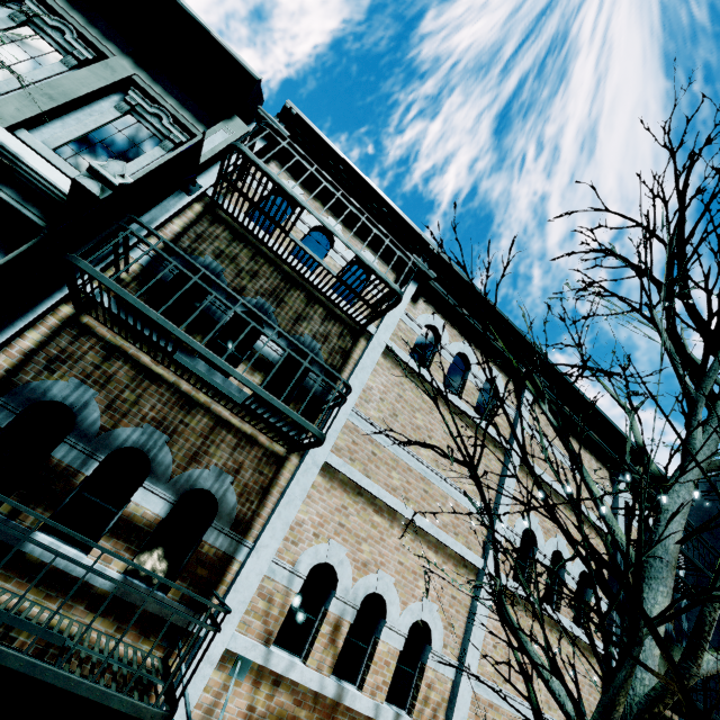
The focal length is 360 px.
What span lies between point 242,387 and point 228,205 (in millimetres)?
2985

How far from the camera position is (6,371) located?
403cm

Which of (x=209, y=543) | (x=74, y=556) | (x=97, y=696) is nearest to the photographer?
(x=97, y=696)

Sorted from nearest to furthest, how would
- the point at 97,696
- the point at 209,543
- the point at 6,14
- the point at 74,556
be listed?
the point at 97,696 < the point at 74,556 < the point at 209,543 < the point at 6,14

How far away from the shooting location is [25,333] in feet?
13.8

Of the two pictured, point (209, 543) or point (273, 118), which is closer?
point (209, 543)

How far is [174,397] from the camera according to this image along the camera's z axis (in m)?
4.83

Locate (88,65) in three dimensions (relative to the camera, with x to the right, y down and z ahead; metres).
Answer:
(-4.12, -4.47, 5.46)

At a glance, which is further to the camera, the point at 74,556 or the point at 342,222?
the point at 342,222

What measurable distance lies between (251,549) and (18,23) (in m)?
7.98

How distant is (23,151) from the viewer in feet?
13.8

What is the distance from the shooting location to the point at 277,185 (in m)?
5.12

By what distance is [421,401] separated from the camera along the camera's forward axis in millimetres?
7070

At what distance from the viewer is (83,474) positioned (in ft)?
13.5

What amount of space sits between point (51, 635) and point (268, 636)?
7.79 ft

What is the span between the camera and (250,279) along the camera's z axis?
592 centimetres

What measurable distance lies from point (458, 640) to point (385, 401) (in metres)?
4.11

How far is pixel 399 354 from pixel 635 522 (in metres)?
8.45

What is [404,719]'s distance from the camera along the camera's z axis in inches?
199

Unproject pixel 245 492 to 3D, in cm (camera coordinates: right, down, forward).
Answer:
(-157, 181, 494)

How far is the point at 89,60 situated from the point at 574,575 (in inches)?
507

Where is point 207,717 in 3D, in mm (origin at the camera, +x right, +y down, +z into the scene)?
(-1717, 4023, 4055)

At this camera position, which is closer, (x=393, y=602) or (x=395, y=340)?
(x=393, y=602)
